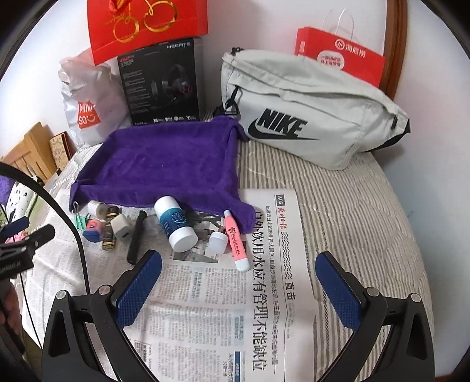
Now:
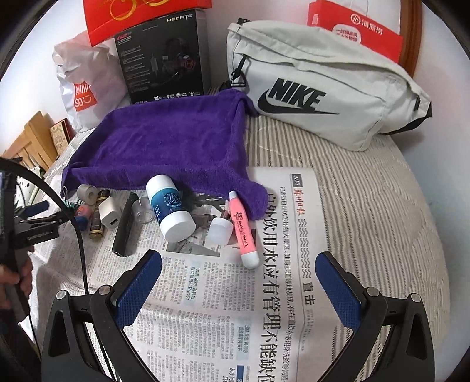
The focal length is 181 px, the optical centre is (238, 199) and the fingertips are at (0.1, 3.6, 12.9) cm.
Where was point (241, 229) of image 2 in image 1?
[234, 240]
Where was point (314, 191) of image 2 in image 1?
[295, 209]
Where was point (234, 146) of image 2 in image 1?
[228, 172]
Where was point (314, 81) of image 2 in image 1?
[297, 111]
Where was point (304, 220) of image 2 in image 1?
[286, 233]
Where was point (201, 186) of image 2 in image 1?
[201, 205]
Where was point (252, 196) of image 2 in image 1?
[243, 214]
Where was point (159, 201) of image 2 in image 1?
[167, 218]
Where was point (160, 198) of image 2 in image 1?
[168, 216]
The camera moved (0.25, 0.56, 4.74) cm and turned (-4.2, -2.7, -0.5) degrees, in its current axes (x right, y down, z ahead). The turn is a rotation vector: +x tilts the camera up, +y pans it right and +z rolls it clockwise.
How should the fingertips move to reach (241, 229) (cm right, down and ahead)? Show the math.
Match in image 1: (234, 240)
Lens distortion: small
With the camera's turn undone = (234, 240) rotated by (4.2, 2.7, 0.5) degrees = (242, 226)
Parallax in y = 226 - 229 = -3 px, too small to triangulate
Depth ≈ 18.0 cm
Right of the camera = (x - centre x) × depth / focal length = (241 - 238) × 18.0 / 181 = 0.3 cm
Down from the camera = (y - centre y) × depth / focal length = (229 - 199) × 18.0 / 181 = 3.0 cm
From the fingertips = (right, down, depth) - fingertips = (0.3, 3.0, 18.0) - (0.1, 3.6, 12.9) = (0.2, -0.6, 5.1) cm
Between the fingers? no
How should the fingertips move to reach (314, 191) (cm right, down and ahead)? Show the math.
Match in image 1: (295, 209)
Lens distortion: too large to triangulate
Depth ≈ 21.0 cm
Right of the camera ≈ 9.3 cm
Down from the camera ≈ -1.0 cm
From the fingertips = (right, down, depth) - fingertips = (9.3, -1.0, 21.0) - (0.1, 3.6, 12.9) = (9.2, -4.6, 8.1) cm
Between the fingers? no
